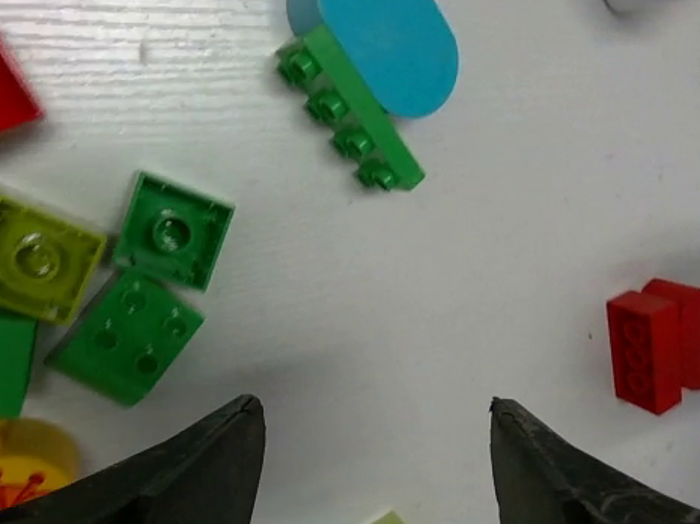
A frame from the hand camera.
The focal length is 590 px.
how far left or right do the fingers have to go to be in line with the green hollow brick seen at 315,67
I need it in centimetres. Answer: 2.3 cm to the left
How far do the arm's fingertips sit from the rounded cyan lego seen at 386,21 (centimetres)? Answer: 13.5 cm
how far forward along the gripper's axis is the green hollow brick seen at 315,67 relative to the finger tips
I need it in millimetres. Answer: 113 mm
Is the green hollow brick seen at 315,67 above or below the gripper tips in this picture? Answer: above
